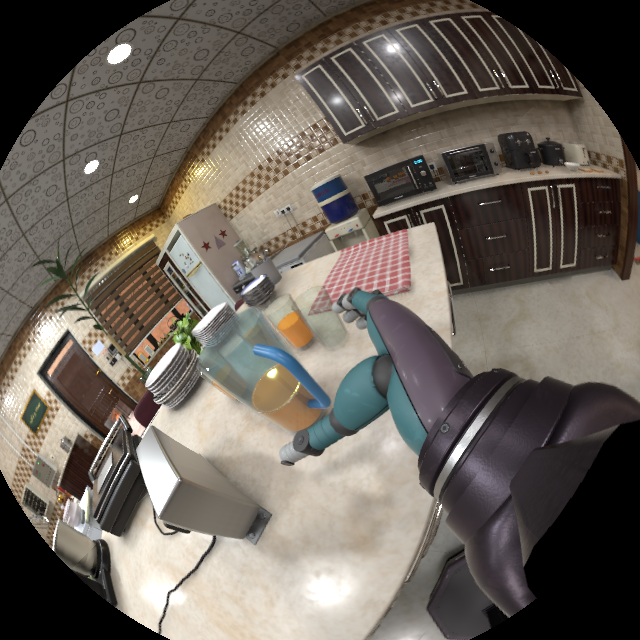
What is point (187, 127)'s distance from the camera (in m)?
1.441

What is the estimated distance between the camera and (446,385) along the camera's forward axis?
68mm

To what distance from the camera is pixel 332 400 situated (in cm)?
32.5

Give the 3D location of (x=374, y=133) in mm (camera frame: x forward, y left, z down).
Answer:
(1262, -458, -1568)

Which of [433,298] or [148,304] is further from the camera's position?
[148,304]

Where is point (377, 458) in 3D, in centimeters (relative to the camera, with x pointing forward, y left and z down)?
(21.5, -7.0, 16.9)

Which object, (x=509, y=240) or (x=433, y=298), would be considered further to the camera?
(x=509, y=240)

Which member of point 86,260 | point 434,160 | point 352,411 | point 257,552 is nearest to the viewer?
point 352,411

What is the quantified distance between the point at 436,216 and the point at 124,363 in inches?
169.20

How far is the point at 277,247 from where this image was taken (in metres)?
2.691

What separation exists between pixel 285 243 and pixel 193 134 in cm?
210.6

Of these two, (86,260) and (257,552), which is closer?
(257,552)

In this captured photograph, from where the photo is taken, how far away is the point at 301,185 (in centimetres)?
196.3

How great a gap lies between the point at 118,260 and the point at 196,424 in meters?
3.683

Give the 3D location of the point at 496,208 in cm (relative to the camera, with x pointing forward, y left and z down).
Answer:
(94.8, -119.8, -75.7)

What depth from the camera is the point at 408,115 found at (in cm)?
92.6

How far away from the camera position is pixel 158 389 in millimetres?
537

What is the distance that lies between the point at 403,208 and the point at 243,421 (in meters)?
1.508

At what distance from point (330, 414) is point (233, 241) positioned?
3.089 meters

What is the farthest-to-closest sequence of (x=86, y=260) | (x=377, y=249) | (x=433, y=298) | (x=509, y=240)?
(x=86, y=260), (x=509, y=240), (x=377, y=249), (x=433, y=298)

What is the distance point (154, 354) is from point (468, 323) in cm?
417.3

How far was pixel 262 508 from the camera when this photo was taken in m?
0.213

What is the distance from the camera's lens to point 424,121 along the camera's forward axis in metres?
1.074
